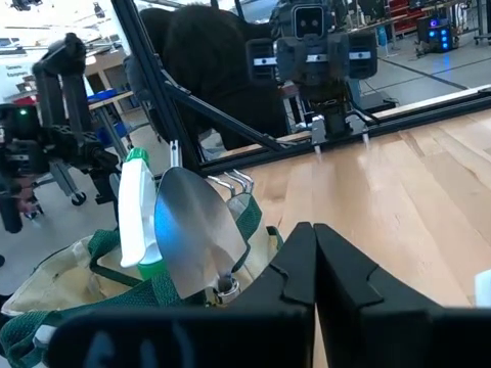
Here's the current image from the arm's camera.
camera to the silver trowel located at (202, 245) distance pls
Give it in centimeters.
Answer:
Around 18 cm.
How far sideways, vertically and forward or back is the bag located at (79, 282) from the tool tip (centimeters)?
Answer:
Left: 18 cm, down: 11 cm, forward: 13 cm.
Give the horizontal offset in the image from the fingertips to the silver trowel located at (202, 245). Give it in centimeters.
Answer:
Left: 5 cm.
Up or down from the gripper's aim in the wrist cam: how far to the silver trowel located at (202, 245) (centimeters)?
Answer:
Down: 4 cm.
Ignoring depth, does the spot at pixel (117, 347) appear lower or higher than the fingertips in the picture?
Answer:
Lower.
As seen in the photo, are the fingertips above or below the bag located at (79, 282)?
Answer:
Above.
